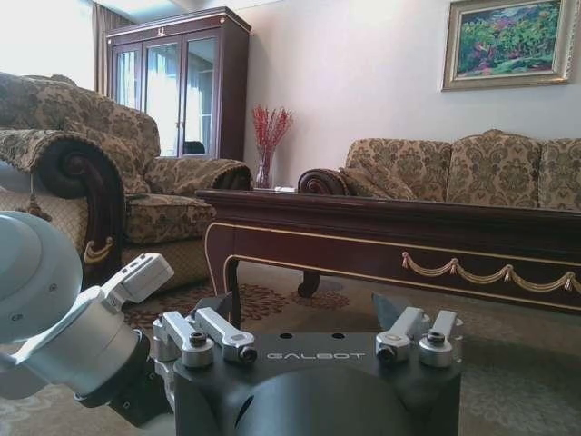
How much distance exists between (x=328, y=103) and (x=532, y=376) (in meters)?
2.597

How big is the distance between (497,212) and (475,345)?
0.756 metres

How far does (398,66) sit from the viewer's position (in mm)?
2866

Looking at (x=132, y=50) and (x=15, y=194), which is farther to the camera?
(x=132, y=50)

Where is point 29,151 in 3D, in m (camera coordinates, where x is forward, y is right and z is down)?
(1.039, -0.757, -0.204)

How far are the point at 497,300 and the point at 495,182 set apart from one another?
1.826 meters

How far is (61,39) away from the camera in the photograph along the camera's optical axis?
11.461ft

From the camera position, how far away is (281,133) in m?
3.255

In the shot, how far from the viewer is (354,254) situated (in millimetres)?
922

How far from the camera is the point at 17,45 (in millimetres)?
3201

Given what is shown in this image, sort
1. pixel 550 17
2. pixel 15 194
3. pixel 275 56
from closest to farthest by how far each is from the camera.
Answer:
pixel 15 194
pixel 550 17
pixel 275 56

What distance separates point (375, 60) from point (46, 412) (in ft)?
10.055

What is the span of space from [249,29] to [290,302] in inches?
112.59

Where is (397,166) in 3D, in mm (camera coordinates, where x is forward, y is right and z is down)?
(2592, 810, -391)

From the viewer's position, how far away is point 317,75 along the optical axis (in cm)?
317.7

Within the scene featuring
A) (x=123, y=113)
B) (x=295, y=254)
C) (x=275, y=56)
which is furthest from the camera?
(x=275, y=56)

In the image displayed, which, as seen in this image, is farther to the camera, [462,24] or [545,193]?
[462,24]

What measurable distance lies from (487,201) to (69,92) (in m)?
2.489

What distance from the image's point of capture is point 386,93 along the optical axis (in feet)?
9.584

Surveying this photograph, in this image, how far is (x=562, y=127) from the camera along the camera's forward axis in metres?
2.414

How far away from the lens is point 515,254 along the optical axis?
0.764 m

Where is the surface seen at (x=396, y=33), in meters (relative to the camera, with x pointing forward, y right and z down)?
(2.859, 0.892, -1.517)
